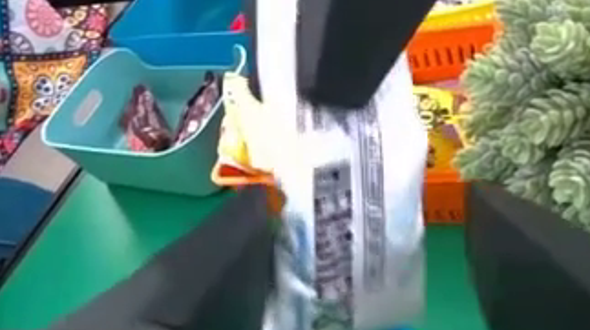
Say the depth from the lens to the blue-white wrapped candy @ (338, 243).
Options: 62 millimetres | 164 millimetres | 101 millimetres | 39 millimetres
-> 101 millimetres
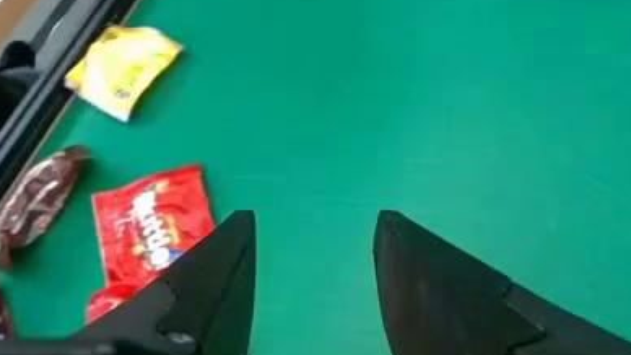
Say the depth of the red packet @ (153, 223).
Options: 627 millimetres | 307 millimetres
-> 307 millimetres
